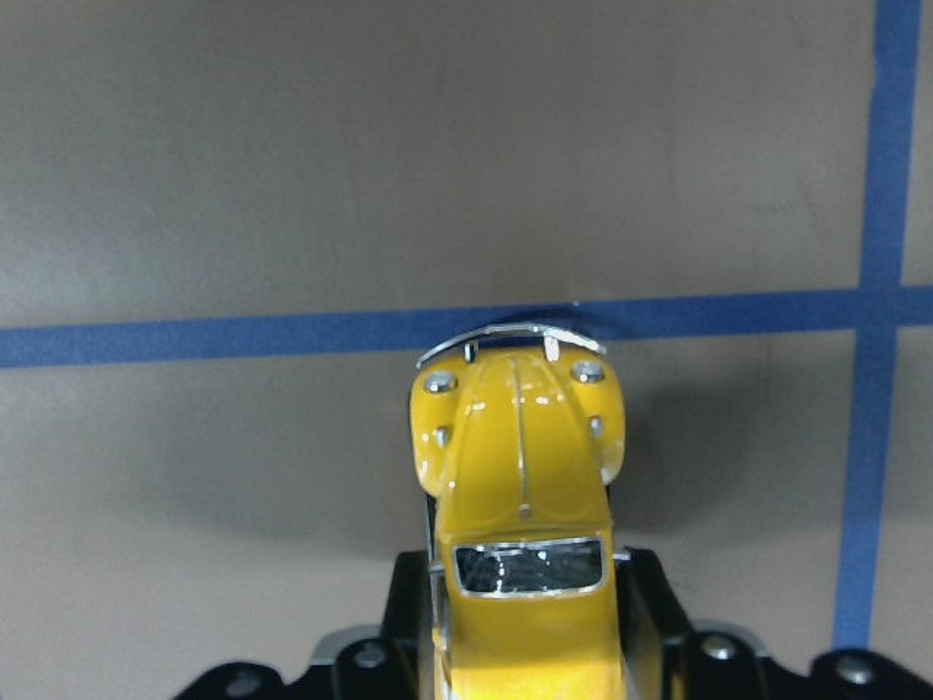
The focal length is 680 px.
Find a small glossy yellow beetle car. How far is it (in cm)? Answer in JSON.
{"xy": [516, 419], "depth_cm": 13.6}
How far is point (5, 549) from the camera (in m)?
0.179
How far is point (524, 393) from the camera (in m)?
0.138
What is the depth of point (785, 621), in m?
0.183
